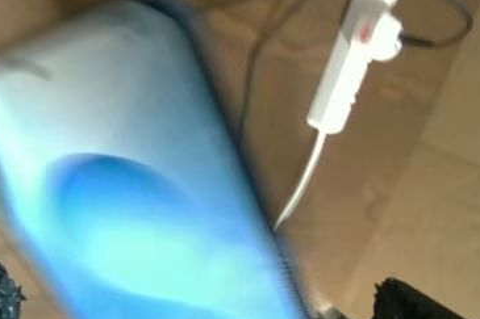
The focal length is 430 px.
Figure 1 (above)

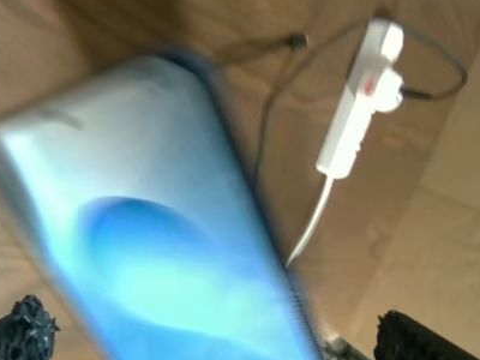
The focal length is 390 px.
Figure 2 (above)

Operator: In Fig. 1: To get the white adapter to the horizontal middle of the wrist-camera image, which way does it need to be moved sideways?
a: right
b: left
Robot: b: left
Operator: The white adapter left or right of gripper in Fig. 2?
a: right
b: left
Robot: a: right
